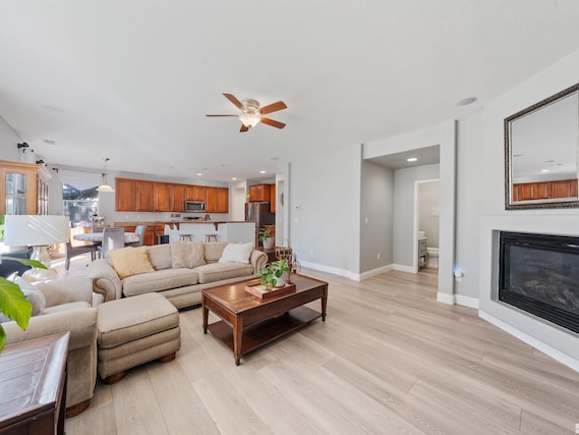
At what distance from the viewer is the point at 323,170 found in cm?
531

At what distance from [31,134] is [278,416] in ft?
19.1

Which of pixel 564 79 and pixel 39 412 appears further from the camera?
pixel 564 79

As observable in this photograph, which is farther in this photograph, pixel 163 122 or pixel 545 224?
pixel 163 122

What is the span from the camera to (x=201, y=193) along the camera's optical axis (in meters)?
9.20

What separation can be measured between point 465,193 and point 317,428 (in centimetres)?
339

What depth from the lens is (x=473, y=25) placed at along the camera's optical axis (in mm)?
1750

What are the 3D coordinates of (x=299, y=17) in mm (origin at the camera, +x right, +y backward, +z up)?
(71, -1686, 1407)

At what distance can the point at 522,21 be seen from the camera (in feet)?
5.65

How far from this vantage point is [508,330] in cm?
260

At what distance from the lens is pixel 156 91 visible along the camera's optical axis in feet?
8.71

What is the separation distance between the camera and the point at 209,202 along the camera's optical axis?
9377mm

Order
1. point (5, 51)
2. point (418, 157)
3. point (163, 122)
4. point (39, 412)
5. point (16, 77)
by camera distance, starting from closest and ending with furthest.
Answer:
1. point (39, 412)
2. point (5, 51)
3. point (16, 77)
4. point (163, 122)
5. point (418, 157)

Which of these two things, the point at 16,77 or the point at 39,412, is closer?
the point at 39,412

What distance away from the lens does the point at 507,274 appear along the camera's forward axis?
9.05 ft

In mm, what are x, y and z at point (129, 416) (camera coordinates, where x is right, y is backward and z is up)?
(-1014, -1526, -1256)

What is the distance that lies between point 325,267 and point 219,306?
3375mm

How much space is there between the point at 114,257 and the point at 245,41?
2891 millimetres

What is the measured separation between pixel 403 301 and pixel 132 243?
5.77 meters

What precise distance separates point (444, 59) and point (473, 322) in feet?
9.42

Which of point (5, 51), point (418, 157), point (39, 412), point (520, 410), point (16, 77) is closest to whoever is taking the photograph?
point (39, 412)

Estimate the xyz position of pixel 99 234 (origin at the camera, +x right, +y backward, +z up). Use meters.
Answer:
(-4.04, -5.11, -0.36)

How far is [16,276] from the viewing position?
7.10 ft
